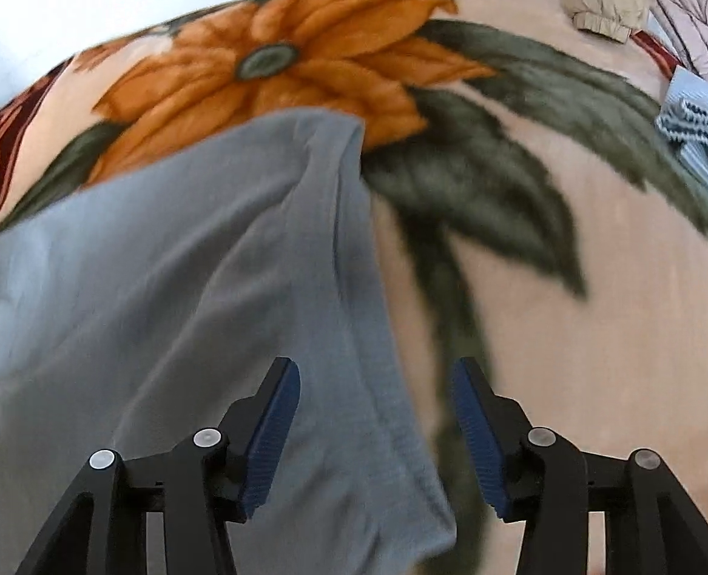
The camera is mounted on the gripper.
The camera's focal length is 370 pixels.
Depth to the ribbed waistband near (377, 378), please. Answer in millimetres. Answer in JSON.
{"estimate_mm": 161}
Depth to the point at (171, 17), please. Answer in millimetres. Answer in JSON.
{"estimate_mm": 519}
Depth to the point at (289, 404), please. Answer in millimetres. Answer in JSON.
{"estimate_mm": 106}
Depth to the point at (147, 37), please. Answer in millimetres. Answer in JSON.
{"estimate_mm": 443}
